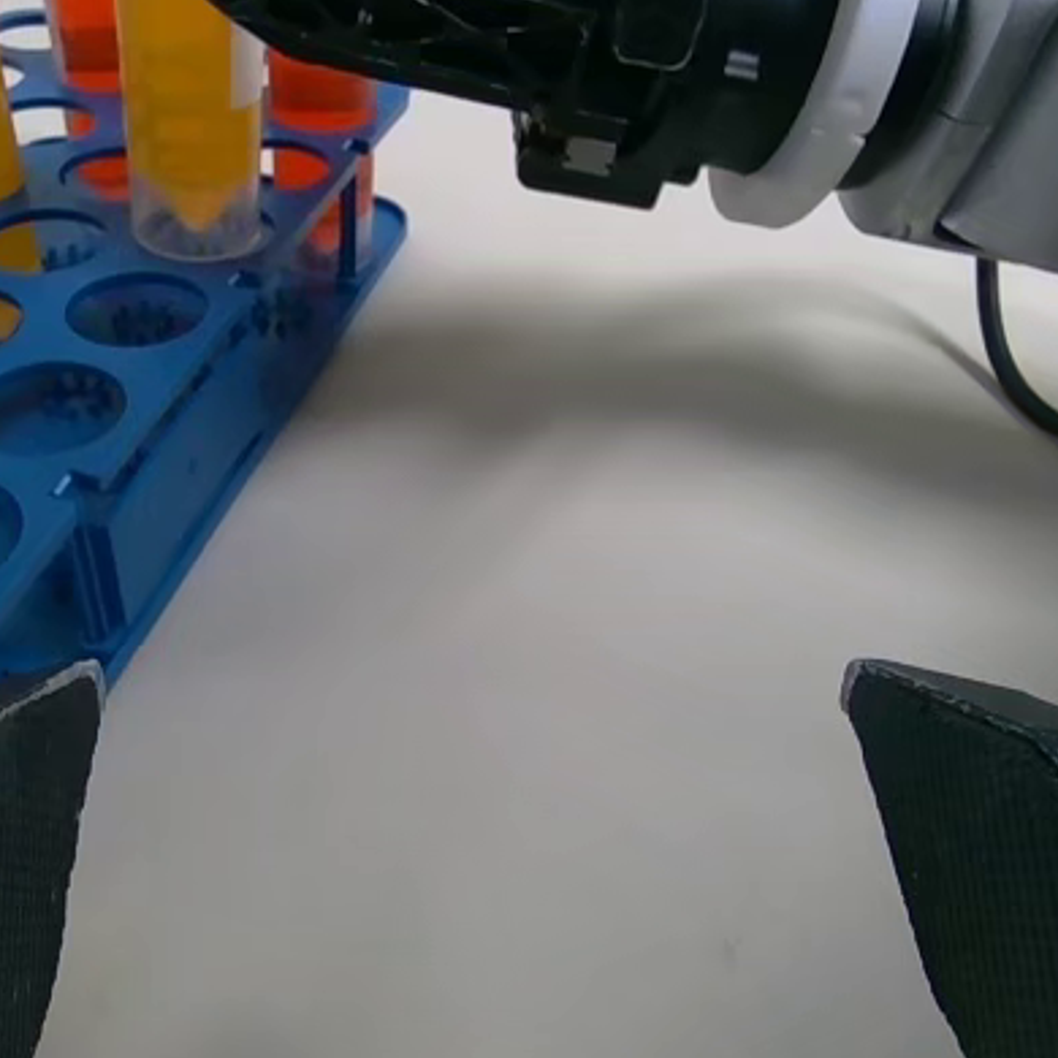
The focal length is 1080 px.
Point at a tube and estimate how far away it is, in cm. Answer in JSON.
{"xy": [193, 66], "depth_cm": 20.2}
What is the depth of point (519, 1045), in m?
0.159
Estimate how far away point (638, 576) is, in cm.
22.8
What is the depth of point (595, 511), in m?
0.243
